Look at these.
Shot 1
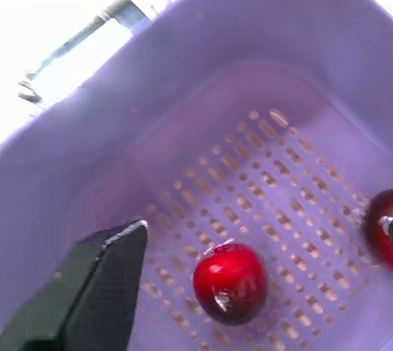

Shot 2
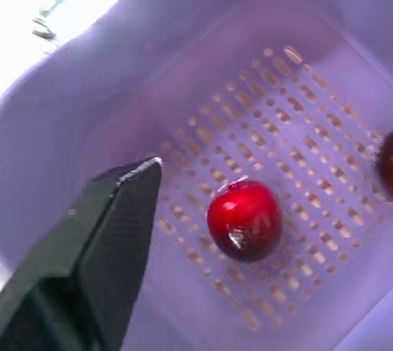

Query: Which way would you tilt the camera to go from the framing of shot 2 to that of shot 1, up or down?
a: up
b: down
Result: a
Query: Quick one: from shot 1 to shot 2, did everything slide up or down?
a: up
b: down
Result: a
